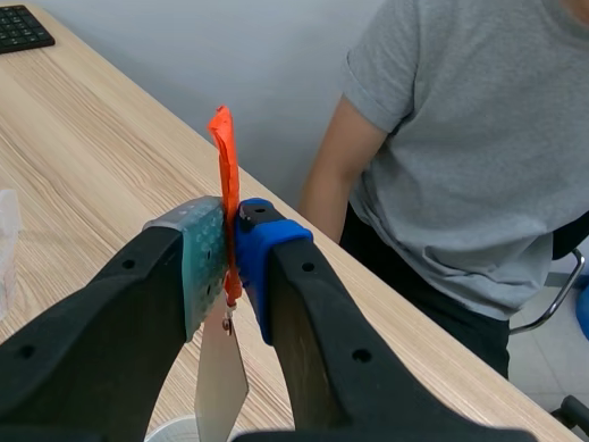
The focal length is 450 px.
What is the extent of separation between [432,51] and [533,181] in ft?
0.791

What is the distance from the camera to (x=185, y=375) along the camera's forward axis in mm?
401

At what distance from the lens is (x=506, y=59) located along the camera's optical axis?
1.925ft

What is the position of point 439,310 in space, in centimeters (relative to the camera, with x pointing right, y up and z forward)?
(24.7, -15.2, 77.1)

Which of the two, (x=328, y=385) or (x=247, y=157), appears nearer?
(x=328, y=385)

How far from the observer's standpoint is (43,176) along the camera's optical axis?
1.679ft

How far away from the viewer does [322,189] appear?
28.55 inches

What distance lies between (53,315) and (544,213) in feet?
2.421

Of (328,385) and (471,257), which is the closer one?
(328,385)

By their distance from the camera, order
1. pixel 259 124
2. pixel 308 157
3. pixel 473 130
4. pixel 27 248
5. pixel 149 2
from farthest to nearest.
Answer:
pixel 308 157 > pixel 259 124 > pixel 149 2 > pixel 473 130 > pixel 27 248

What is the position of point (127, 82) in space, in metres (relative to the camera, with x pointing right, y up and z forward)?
(-0.264, 0.219, 0.684)

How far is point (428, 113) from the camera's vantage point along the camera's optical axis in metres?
0.656

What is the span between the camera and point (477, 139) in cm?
65.7

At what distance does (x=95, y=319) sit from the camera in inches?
2.76

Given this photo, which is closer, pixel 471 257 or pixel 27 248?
pixel 27 248

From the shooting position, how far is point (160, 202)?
53.3 cm

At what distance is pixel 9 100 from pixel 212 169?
0.298 metres

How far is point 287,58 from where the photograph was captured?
0.921 meters

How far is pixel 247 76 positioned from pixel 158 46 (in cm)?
19.3

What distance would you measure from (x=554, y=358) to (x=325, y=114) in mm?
1161

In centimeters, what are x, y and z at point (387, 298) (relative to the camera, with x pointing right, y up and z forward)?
(10.8, -9.0, 52.7)

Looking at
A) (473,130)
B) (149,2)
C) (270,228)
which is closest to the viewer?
(270,228)

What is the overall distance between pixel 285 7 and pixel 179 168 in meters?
0.454
